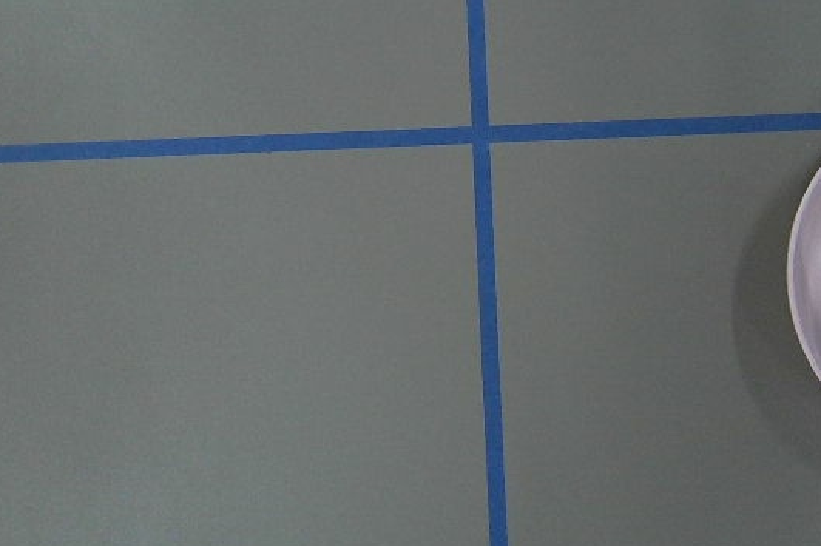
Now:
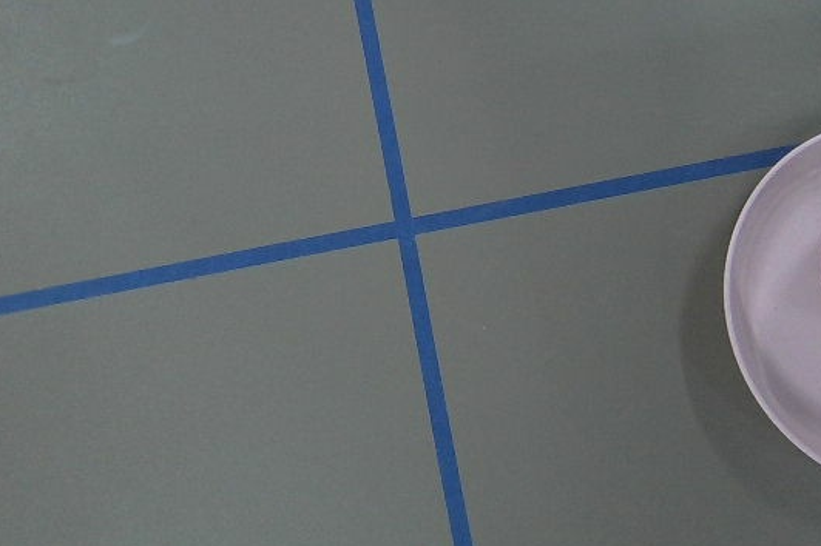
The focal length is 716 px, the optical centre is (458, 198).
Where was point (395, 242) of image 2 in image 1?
[469, 148]
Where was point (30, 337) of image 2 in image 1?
[103, 186]
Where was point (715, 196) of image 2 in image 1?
[790, 150]
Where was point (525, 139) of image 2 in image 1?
[613, 64]
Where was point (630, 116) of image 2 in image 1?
[722, 56]
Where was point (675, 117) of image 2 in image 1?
[766, 64]
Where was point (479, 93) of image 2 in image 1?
[574, 11]
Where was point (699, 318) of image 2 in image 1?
[757, 266]
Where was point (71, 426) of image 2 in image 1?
[134, 277]
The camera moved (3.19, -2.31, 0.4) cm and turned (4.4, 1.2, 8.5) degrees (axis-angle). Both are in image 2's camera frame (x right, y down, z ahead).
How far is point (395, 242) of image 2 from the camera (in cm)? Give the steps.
Match in image 1: (469, 148)
Lens distortion: small
With the camera's turn undone = (469, 148) rotated by (-4.4, -1.2, -8.5) degrees = (451, 203)
Parallax in x = 451 - 395 = 56 px
Pixels from centre = 451 - 458 = -7 px
Depth = (focal length · move right - pixels from centre · move ahead) / parallax = (716 · 3.19 - (-7) · 0.4) / 56 = (2284.04 - (-2.8)) / 56 = 2286.84 / 56 = 40.8 cm
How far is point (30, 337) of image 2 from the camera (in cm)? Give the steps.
Match in image 1: (103, 186)
Lens distortion: small
With the camera's turn undone = (103, 186) rotated by (-4.4, -1.2, -8.5) degrees = (89, 296)
Parallax in x = 89 - 30 = 59 px
Pixels from centre = 89 - 458 = -369 px
Depth = (focal length · move right - pixels from centre · move ahead) / parallax = (716 · 3.19 - (-369) · 0.4) / 59 = (2284.04 - (-147.6)) / 59 = 2431.64 / 59 = 41.2 cm
